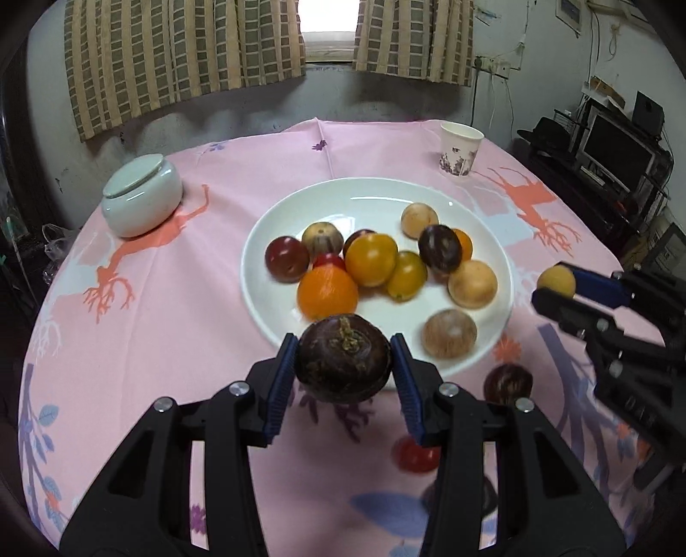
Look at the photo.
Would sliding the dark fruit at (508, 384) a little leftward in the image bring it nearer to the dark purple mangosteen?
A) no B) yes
B
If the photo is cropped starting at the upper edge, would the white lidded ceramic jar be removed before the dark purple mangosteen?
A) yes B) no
A
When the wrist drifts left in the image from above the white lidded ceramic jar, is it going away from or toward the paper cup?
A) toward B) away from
B
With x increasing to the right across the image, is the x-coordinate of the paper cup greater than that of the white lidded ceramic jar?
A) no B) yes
B
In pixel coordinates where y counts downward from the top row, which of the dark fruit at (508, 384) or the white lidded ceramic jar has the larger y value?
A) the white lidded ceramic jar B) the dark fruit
B
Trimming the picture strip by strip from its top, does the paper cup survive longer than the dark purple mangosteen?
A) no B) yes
A
